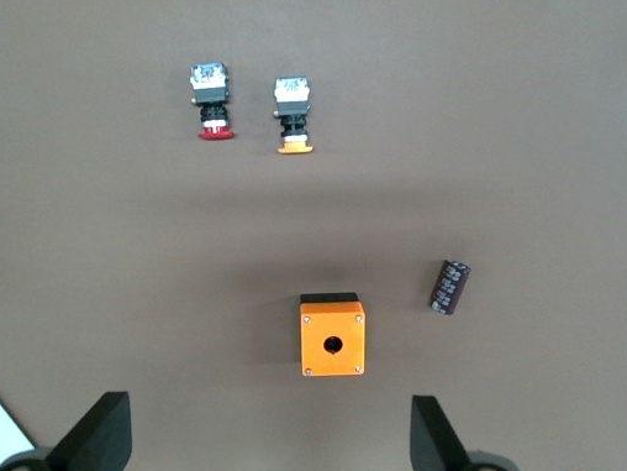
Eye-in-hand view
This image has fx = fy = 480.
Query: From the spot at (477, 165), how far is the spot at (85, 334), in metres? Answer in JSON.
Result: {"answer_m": 0.524}
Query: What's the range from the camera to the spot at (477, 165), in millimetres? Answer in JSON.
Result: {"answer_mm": 565}
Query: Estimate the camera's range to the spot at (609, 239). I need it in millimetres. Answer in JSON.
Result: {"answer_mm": 596}
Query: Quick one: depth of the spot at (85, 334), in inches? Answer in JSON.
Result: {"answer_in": 23.5}
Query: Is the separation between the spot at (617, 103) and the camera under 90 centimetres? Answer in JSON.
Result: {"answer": true}
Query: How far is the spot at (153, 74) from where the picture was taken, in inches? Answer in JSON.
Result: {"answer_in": 20.5}
